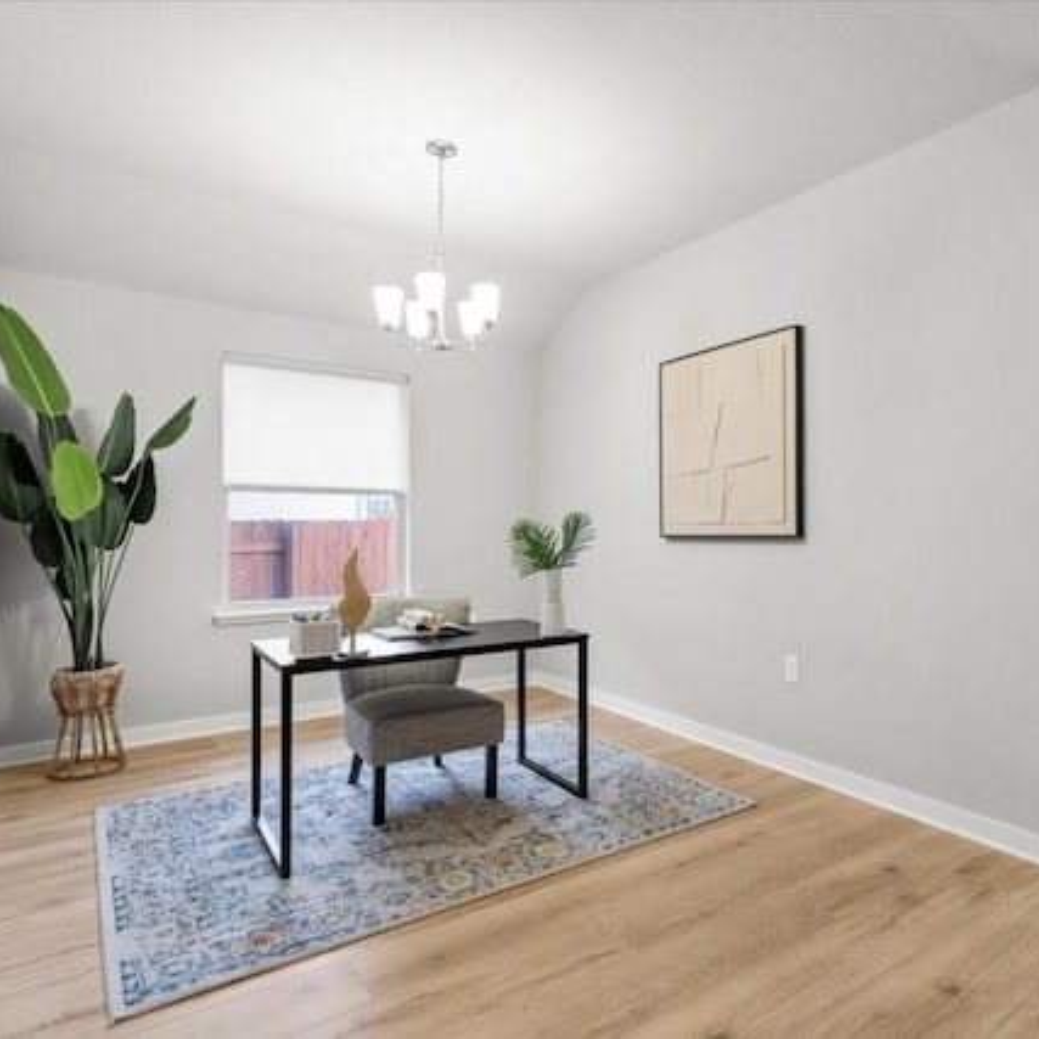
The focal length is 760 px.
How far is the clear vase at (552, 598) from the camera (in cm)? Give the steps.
Edges: (550, 570), (553, 635)
Physical size ≈ 28.4 cm
Size in the image = √((553 − 550)² + (635 − 570)²) = 65 px
Depth = focal length × physical size / size in the image = 760 × 28.4 / 65 = 332.1 cm
